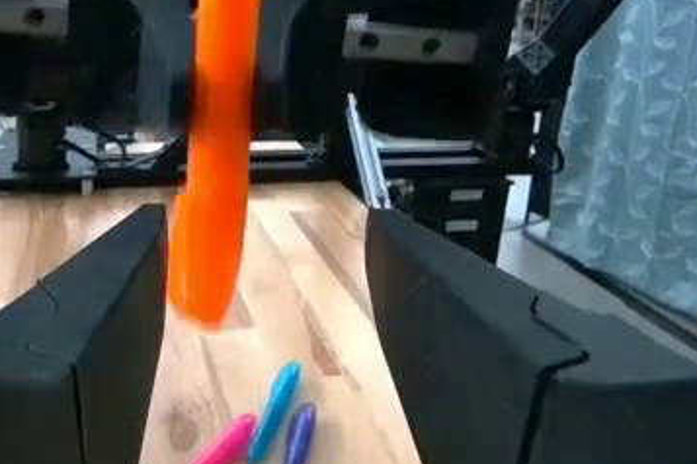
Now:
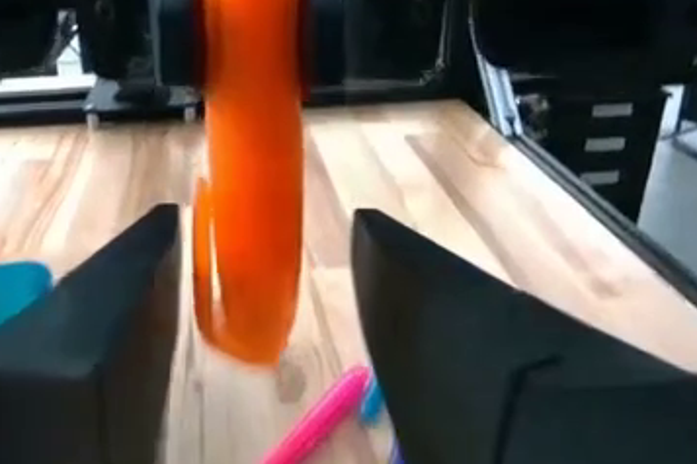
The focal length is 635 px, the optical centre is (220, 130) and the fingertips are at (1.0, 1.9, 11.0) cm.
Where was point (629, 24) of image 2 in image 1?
[465, 106]
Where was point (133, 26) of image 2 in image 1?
[111, 88]
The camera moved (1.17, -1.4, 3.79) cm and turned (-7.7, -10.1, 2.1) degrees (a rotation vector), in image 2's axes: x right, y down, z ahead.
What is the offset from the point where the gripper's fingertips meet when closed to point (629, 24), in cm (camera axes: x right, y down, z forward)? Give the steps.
In image 1: (465, 106)
Lens distortion: too large to triangulate
Depth ≈ 14.6 cm
Right of the camera = (x - centre x) × depth / focal length = (629 - 220) × 14.6 / 635 = 9.4 cm
Down from the camera = (y - centre y) × depth / focal length = (24 - 130) × 14.6 / 635 = -2.4 cm
Offset = (right, down, depth) - fingertips = (9.4, -2.4, 14.6) - (1.0, 1.9, 11.0) = (8.4, -4.3, 3.6) cm
Between the fingers? no
